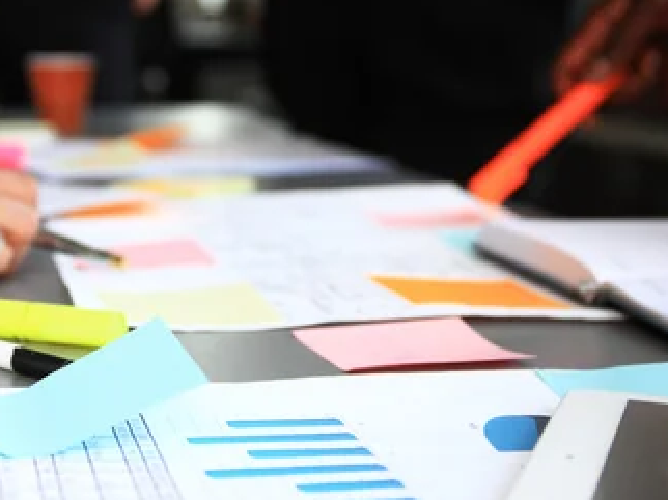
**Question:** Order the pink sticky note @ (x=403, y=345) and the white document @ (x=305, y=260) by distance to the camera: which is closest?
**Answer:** pink sticky note

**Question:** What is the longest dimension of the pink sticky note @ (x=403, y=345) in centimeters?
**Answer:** 9.3

